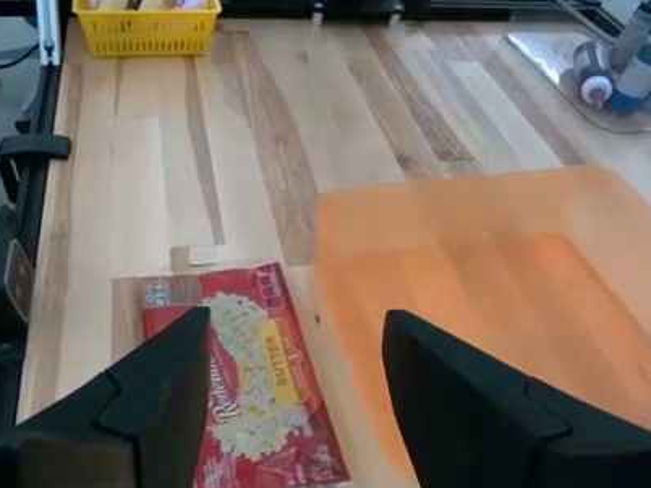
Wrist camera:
Measured against the claw, the orange bin located at (535, 260) lies right.
The range from the camera to the red popcorn packet located at (269, 456) is 0.294 m.
On the wrist cam picture, the red popcorn packet located at (269, 456) is away from where the fingers aim, vertically, by 0.160 m down.
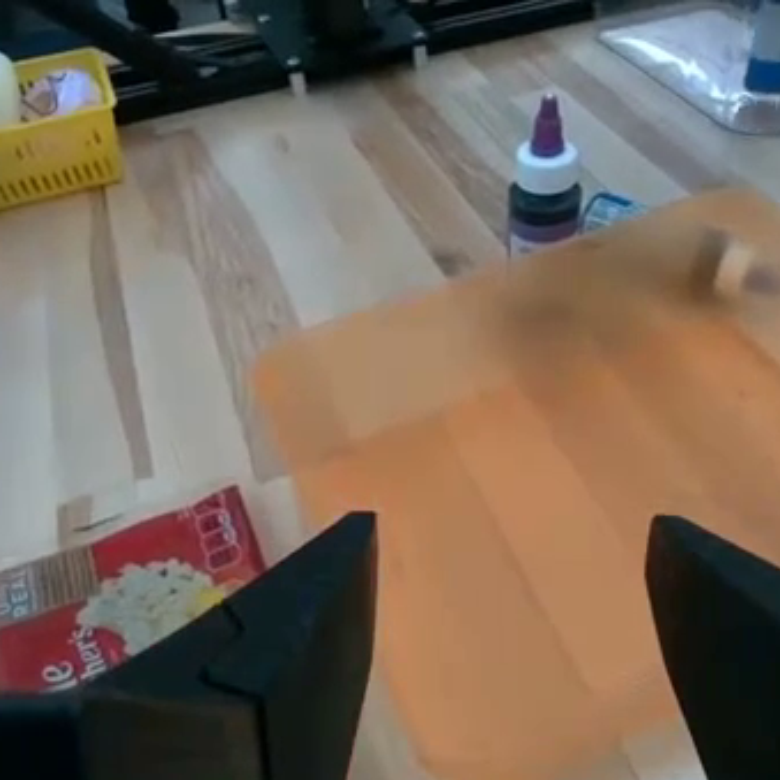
Measured against the claw, the purple-capped bottle located at (544, 187) lies right.
The range from the camera to the purple-capped bottle located at (544, 187) is 0.338 m.
On the wrist cam picture, the purple-capped bottle located at (544, 187) is away from where the fingers aim, vertically, by 0.036 m up.
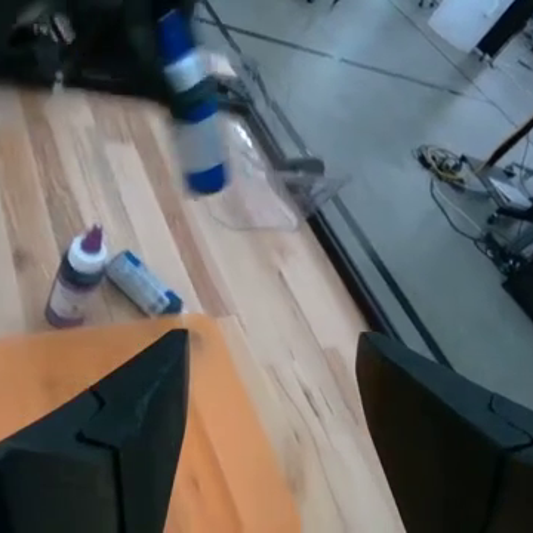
Measured against the claw, the blue-capped bottle located at (197, 141) lies left.
The range from the camera to the blue-capped bottle located at (197, 141) is 0.318 m.
On the wrist cam picture, the blue-capped bottle located at (197, 141) is away from where the fingers aim, vertically, by 0.023 m up.
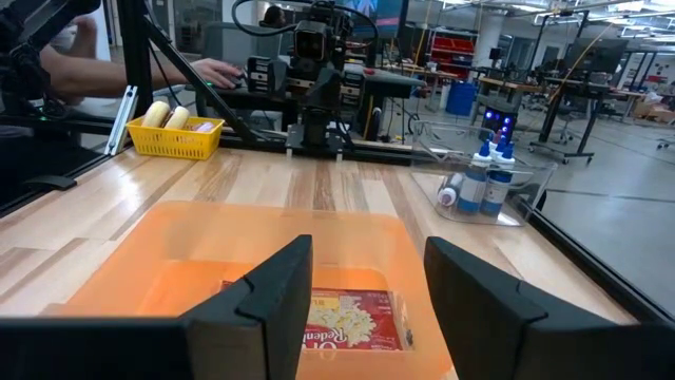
Measured against the claw, the orange bin located at (195, 244) lies left.
The range from the camera to the red food packet located at (350, 318) is 0.301 m.
On the wrist cam picture, the red food packet located at (350, 318) is away from where the fingers aim, vertically, by 0.154 m down.
